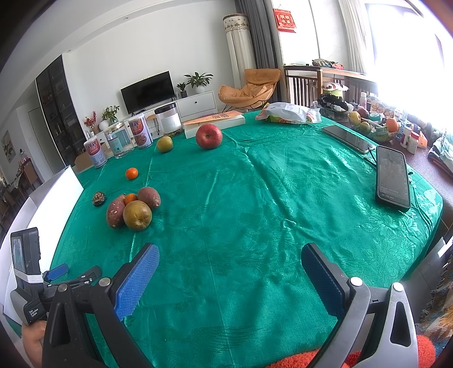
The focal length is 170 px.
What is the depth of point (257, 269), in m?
0.185
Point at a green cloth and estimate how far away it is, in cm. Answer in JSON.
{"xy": [230, 295], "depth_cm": 16.6}
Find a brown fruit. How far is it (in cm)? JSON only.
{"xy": [137, 215], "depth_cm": 24.1}
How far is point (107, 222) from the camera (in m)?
0.252
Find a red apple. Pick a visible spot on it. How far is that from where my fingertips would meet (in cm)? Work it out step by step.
Where the fingertips would meet: at (230, 242), depth ≈ 12.9 cm
Red apple: at (208, 137), depth ≈ 41.4 cm
Ahead = object depth - fingertip depth = 41.4 - 12.9 = 28.5 cm
Right of the fingertips ≈ -5.2 cm
Down from the fingertips ≈ -17.9 cm
Total distance = √(ahead² + right² + down²) = √(28.5² + (-5.2)² + (-17.9)²) = 34.1 cm
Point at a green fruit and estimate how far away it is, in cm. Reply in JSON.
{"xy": [164, 145], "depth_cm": 47.0}
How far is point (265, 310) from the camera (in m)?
0.146
